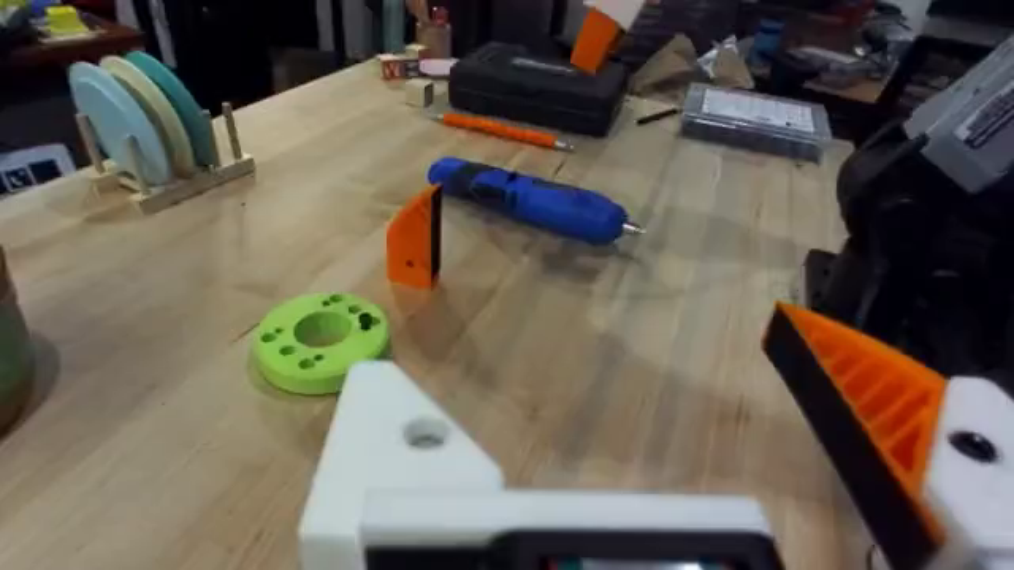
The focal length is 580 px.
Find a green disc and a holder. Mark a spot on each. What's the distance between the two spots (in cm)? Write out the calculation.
Green disc: at (322, 333), depth: about 41.1 cm
Holder: at (114, 176), depth: about 55.4 cm
Offset in the image plane: about 28.2 cm
Depth offset = 55.4 - 41.1 = 14.3 cm
Total distance = sqrt(offset in the image plane^2 + depth offset^2) = sqrt(28.2^2 + 14.3^2) = 31.6 cm
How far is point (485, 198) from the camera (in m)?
0.569
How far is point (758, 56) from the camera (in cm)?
141.6
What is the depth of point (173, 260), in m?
0.473
